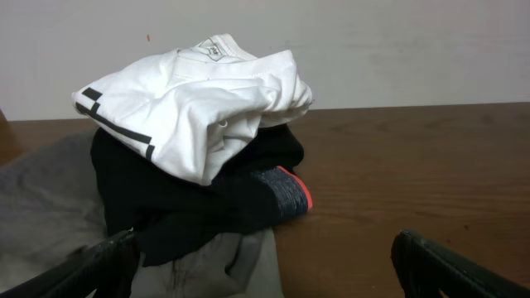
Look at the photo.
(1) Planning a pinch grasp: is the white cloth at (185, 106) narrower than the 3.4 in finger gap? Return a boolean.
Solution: False
